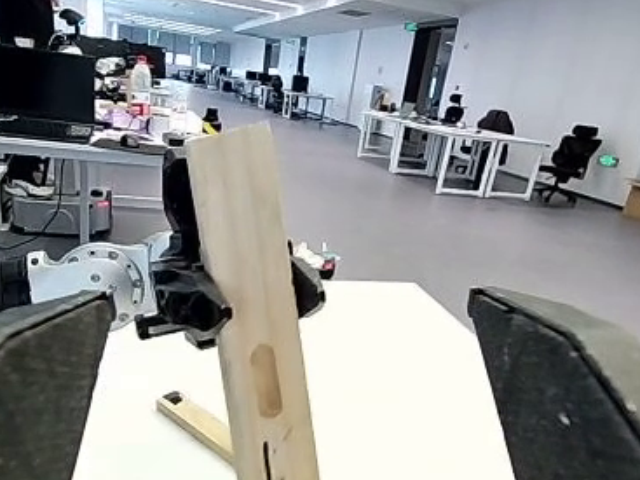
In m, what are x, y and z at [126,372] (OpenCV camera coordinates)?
(-0.216, 0.148, 0.567)

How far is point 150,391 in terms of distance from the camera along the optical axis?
0.537 meters

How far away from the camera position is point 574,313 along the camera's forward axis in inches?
3.04

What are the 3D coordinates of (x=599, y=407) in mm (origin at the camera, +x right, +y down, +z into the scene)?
(32, 19, 62)

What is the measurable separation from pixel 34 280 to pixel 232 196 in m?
0.177

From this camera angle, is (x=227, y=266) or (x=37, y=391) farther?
(x=227, y=266)

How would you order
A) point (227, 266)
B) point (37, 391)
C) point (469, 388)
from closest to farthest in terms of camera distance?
point (37, 391)
point (227, 266)
point (469, 388)

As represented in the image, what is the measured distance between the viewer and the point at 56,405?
0.245 feet

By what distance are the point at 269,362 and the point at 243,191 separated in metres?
0.075

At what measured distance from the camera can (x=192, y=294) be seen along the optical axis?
0.223 m

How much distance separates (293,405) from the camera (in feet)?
0.757

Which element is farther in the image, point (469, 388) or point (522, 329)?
point (469, 388)

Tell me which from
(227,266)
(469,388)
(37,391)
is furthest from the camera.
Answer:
(469,388)

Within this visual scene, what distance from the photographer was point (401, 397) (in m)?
0.602

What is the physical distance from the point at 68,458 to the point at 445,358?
26.67 inches

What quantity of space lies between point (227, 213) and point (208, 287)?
32 mm

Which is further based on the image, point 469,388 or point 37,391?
point 469,388

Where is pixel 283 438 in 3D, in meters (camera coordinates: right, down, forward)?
(-0.016, 0.089, 0.230)

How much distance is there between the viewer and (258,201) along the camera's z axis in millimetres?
225

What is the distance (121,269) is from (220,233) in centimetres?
13.8

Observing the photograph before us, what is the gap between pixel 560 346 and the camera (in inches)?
2.78

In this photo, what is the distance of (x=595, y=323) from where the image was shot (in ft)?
0.239

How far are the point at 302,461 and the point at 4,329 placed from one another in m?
0.191
